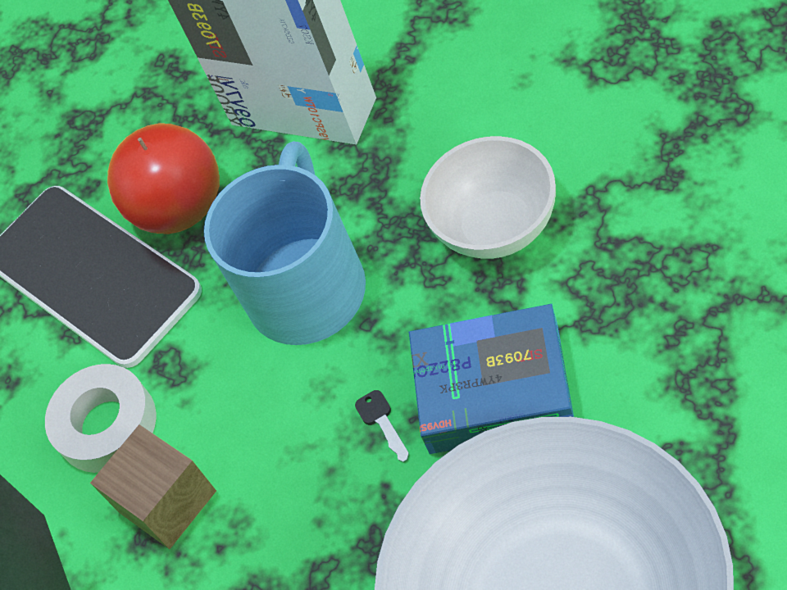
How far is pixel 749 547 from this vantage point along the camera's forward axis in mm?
789

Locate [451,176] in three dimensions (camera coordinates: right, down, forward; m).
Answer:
(0.036, -0.074, 0.930)

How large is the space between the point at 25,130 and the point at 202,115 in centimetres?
13.4

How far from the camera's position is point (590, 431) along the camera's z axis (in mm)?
802

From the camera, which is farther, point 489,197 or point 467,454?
point 489,197

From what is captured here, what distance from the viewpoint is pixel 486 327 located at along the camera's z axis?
0.86 meters

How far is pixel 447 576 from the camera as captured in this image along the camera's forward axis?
31.74 inches

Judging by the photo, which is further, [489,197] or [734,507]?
[489,197]

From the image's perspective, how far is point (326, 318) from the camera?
2.948ft

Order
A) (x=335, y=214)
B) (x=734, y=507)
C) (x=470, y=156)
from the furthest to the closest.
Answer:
1. (x=470, y=156)
2. (x=335, y=214)
3. (x=734, y=507)

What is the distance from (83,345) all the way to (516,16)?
36.4 centimetres

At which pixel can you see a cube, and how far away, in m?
(154, 486), 0.837 m

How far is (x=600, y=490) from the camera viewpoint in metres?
0.81

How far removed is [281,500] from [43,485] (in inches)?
6.05

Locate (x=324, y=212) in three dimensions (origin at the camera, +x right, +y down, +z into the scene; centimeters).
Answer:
(-4.2, -5.0, 91.0)

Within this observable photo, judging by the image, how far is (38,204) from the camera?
1.01 meters

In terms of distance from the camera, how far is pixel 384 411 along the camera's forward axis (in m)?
0.88

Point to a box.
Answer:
(488, 374)

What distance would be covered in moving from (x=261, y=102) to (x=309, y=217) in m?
0.10
